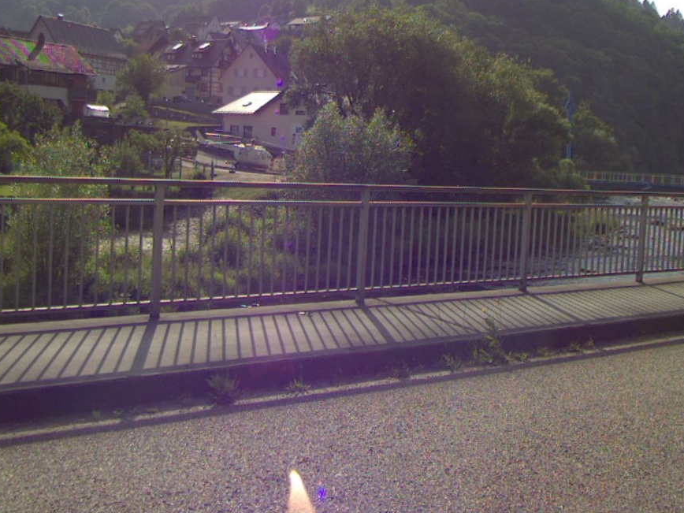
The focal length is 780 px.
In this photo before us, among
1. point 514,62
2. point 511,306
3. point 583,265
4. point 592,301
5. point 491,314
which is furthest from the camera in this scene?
point 514,62

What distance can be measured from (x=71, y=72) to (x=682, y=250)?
7318cm

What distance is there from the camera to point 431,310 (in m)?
7.46

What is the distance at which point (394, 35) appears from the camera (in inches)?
2201

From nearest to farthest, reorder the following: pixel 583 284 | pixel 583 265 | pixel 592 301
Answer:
pixel 592 301, pixel 583 284, pixel 583 265

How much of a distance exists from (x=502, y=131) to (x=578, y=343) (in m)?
63.2

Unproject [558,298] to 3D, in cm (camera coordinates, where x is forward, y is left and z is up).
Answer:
(873, -234, -42)

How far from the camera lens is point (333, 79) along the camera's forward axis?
57452 millimetres

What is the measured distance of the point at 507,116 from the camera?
6909 cm

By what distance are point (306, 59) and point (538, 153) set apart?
22561mm

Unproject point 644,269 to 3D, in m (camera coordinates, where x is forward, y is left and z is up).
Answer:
(11.32, -4.25, -0.16)

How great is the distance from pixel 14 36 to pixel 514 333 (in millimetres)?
76529

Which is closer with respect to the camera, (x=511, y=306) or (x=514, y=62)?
(x=511, y=306)

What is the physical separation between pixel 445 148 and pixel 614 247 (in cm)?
5689

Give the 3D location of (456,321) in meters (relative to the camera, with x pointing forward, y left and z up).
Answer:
(7.04, -1.01, -0.55)

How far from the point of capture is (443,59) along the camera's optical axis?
57.1m

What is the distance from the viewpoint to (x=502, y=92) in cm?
6334

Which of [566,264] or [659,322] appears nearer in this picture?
[659,322]

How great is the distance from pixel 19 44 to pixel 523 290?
74217mm

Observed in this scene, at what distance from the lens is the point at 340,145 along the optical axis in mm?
42470

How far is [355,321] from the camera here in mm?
6877

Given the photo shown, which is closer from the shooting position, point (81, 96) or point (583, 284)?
point (583, 284)

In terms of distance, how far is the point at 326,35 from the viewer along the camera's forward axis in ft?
196
